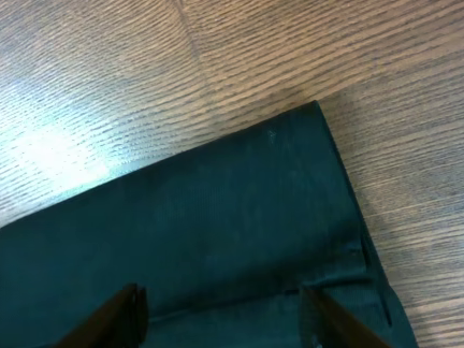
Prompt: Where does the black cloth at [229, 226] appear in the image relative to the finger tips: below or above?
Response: above

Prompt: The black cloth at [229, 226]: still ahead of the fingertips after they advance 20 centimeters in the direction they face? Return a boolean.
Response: false

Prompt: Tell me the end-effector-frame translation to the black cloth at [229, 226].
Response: right: 0.3 centimeters, down: 3.4 centimeters, forward: 8.9 centimeters

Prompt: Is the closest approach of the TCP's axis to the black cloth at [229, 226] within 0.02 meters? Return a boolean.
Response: false

